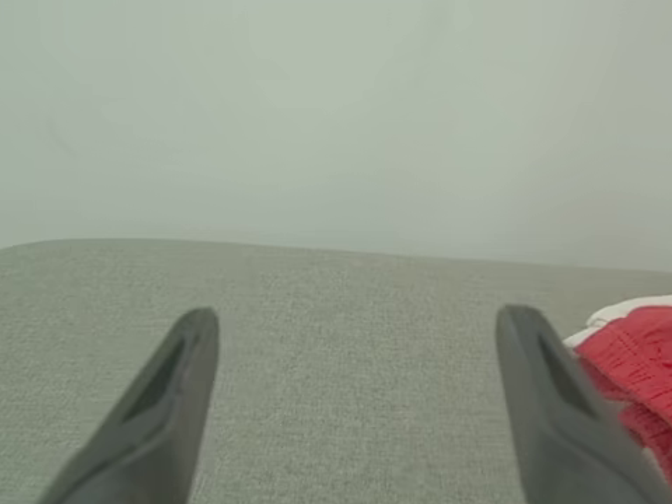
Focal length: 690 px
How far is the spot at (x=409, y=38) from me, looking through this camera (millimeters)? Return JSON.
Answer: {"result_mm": 547}
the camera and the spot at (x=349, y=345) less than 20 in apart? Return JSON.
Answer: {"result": true}
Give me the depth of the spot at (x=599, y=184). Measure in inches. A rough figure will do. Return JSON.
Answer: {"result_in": 23}
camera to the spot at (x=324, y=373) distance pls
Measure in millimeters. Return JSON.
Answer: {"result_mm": 308}
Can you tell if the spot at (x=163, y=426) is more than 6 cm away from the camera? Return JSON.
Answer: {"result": true}
